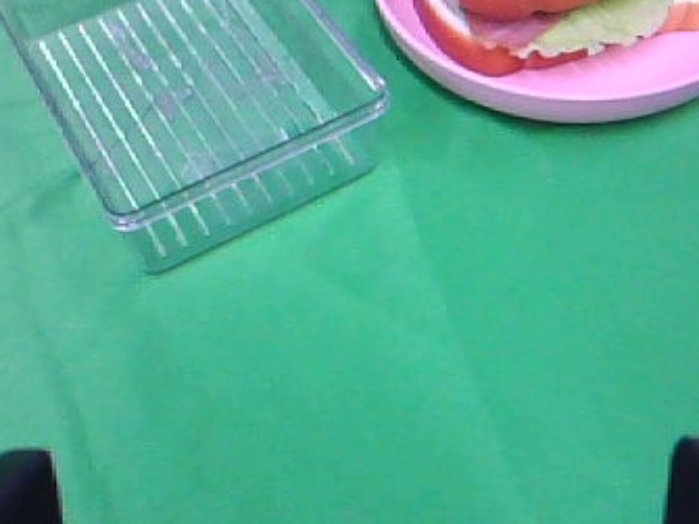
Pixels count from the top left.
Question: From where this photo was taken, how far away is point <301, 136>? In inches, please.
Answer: 17.2in

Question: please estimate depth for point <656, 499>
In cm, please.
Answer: 39.0cm

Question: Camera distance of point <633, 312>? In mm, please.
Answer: 437mm

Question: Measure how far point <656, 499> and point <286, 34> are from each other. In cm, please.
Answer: 29.3cm

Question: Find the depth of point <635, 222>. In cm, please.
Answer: 46.3cm

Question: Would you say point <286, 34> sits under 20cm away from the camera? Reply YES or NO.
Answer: NO

